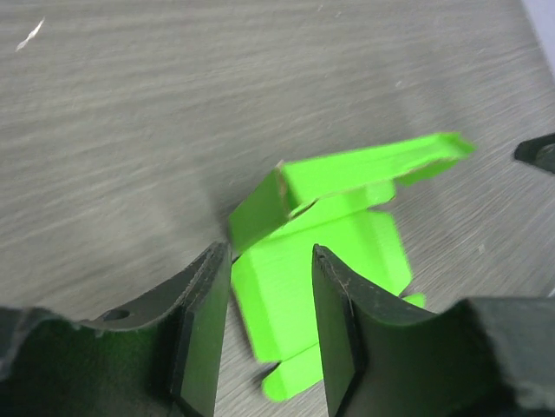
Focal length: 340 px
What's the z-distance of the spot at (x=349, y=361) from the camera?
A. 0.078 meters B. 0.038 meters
A
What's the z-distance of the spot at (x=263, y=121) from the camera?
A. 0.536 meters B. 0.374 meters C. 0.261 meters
C
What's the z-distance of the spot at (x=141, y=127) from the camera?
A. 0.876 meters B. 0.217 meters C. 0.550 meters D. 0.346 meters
B
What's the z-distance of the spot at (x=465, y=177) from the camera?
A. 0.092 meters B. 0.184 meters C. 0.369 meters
C
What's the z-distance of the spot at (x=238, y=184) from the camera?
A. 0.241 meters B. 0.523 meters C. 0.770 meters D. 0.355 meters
A
